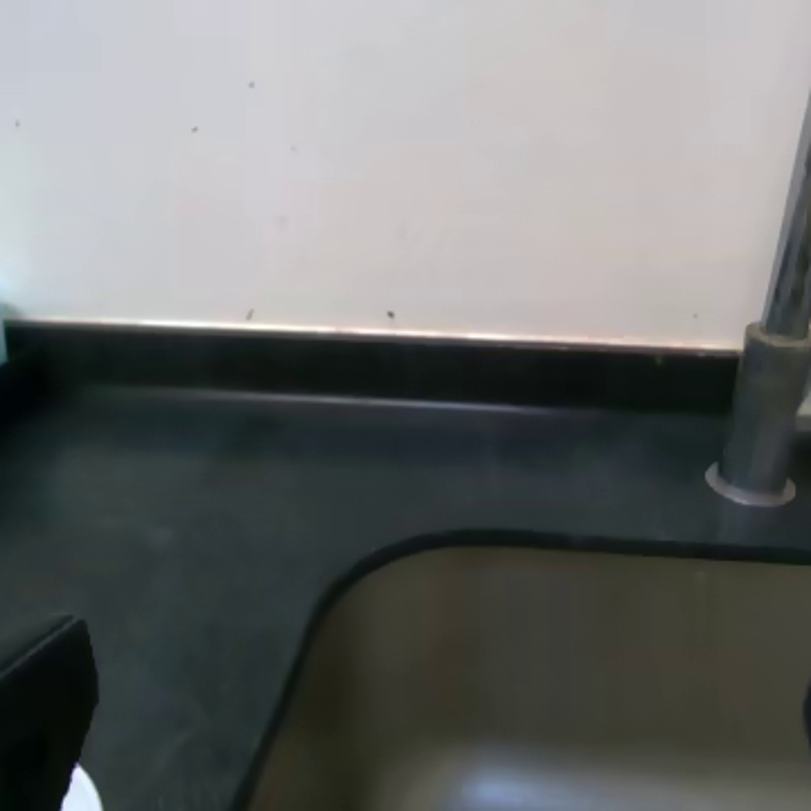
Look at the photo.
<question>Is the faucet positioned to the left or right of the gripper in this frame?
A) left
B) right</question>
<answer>B</answer>
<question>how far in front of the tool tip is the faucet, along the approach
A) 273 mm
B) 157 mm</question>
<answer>A</answer>
